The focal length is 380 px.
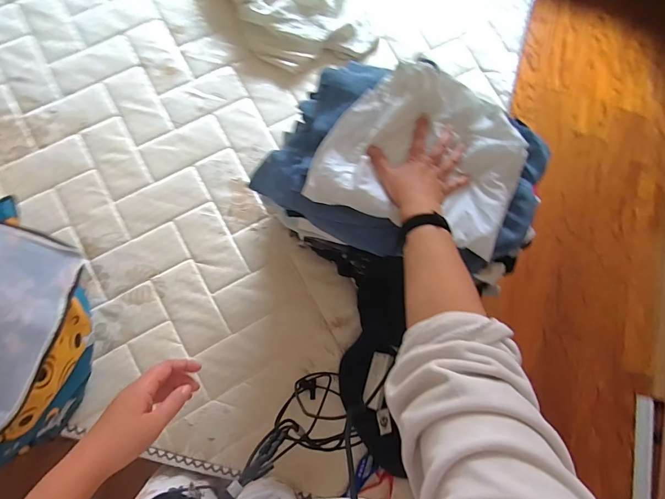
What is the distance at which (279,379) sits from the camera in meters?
0.881

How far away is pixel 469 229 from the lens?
57.2cm

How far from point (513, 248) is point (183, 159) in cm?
76.9

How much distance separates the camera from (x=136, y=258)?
892 mm

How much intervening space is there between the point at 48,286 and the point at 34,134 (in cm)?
57.5

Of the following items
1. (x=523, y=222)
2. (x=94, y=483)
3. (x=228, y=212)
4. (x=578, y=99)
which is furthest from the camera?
(x=578, y=99)

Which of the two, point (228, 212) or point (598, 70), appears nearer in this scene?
point (228, 212)

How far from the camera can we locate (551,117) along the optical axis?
159.2cm

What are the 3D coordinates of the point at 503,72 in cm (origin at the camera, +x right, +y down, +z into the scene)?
(48.0, -49.6, 106.1)

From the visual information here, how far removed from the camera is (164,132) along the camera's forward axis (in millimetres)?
950

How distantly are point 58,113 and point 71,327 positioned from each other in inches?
22.80

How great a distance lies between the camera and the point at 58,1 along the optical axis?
97.5 centimetres

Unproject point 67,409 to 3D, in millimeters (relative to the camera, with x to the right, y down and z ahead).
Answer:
(-532, 322, 761)

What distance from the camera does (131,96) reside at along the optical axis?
3.141 feet

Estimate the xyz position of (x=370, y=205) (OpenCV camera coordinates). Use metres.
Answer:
(0.056, -0.065, 0.561)

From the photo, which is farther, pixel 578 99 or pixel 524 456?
pixel 578 99

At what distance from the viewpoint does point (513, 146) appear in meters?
0.576

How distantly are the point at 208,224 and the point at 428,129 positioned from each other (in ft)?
1.891

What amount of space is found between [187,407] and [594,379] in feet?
4.672

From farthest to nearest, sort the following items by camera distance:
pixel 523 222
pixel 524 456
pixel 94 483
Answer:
pixel 523 222 → pixel 94 483 → pixel 524 456

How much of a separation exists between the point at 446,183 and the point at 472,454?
417 mm

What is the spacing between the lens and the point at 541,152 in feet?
2.057

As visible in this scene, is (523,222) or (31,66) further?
(31,66)
